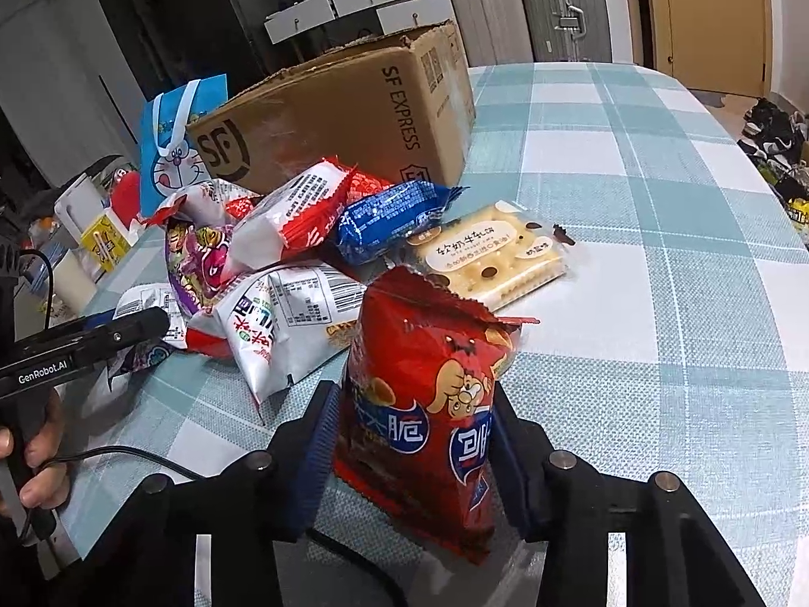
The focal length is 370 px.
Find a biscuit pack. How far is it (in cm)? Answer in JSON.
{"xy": [487, 254], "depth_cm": 18.6}
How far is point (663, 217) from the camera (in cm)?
19.0
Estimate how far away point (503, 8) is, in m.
1.222
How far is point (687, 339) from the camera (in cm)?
13.6
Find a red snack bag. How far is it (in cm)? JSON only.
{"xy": [427, 402], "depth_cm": 8.9}
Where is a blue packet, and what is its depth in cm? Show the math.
Location: (386, 220)
Endpoints: (386, 190), (410, 234)
Size in the image = √((410 - 386)² + (234 - 190)²) = 50 px
Real size ≈ 2.8 cm
Distance from the camera = focal length · real size / size in the image = 370 · 2.8 / 50 = 20.7 cm
